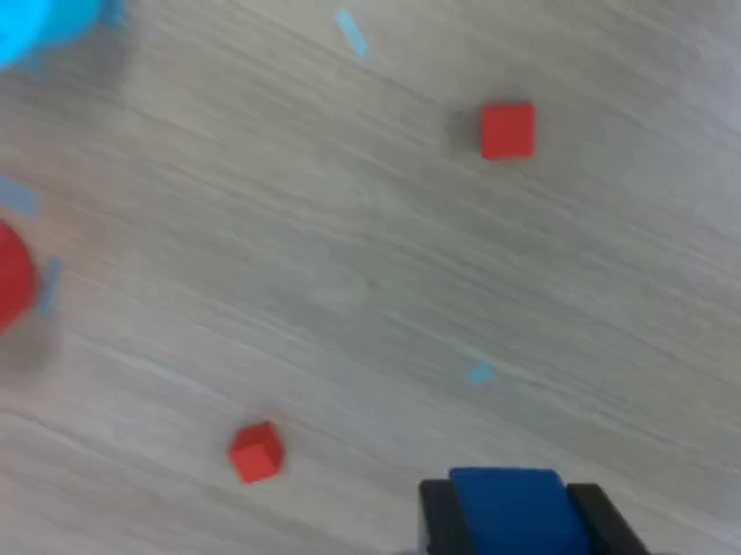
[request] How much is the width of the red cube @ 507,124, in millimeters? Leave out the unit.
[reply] 25
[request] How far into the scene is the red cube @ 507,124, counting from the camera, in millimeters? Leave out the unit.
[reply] 352
